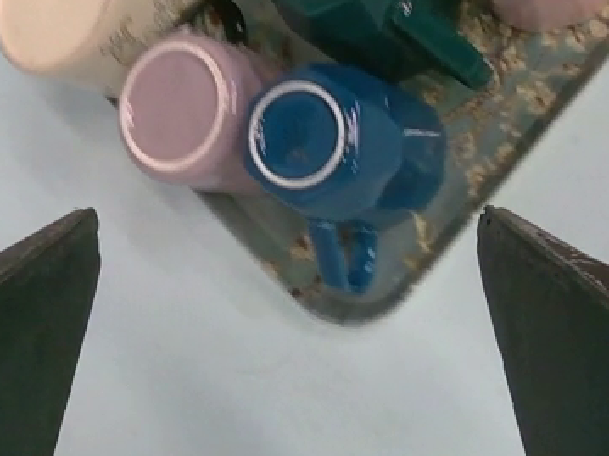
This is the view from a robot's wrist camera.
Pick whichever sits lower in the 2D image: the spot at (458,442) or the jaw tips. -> The spot at (458,442).
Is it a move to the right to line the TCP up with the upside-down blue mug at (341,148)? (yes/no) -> Yes.
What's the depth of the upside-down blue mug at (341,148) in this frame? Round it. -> 0.28 metres.
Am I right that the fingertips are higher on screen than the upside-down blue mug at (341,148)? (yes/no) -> No.
